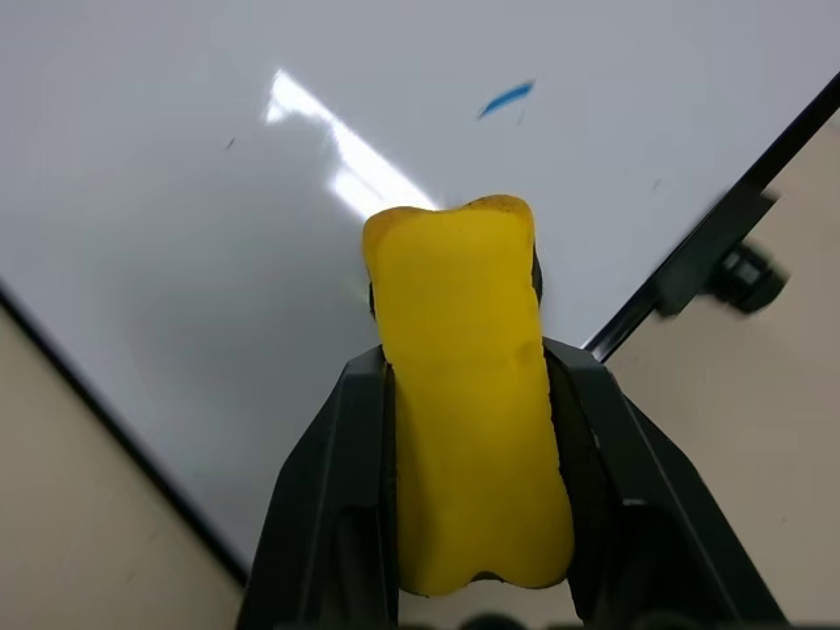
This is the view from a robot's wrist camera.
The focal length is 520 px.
Query: For a two-finger grasp, how wide is the eraser at 473,395 (cm)? Just the number.
Result: 2.4
Query: Tell me how long the eraser at 473,395 is, end to end. (in cm) Just the number.
Result: 5.8
Query: Tell me the distance between the camera and the eraser at 473,395. (in cm) Just the number.
Result: 7.8
